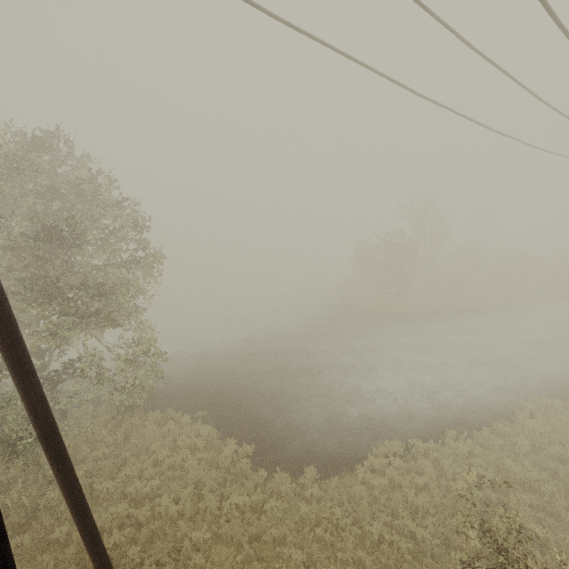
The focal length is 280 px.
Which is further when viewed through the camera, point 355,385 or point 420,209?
point 420,209

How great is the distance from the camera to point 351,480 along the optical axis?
30.1ft

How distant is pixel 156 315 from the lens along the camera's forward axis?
1052 inches

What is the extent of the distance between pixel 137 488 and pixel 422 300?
25813 millimetres

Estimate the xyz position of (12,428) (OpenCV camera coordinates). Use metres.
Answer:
(-7.60, 4.03, 7.94)

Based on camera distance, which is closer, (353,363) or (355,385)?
(355,385)

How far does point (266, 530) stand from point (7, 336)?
7726mm

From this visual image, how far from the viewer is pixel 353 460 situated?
9.93m

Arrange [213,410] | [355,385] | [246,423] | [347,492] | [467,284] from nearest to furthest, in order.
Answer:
[347,492], [246,423], [213,410], [355,385], [467,284]

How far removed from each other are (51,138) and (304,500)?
13528mm

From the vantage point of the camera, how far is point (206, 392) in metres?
14.2

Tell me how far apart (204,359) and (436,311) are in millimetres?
19655

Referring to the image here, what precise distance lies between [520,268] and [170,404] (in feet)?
113

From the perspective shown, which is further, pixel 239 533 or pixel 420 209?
pixel 420 209

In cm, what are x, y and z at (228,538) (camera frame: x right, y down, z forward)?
(-147, 659, 738)

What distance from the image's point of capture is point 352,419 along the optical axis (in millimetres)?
12062

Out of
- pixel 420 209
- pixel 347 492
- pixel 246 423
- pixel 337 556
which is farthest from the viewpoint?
pixel 420 209

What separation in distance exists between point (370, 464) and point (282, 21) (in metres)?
11.8

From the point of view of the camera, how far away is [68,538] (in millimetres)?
7566

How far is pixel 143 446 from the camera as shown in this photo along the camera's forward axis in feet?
34.1

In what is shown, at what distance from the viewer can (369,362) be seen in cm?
1675

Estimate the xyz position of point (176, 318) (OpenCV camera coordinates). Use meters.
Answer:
(-9.71, 3.08, 25.56)
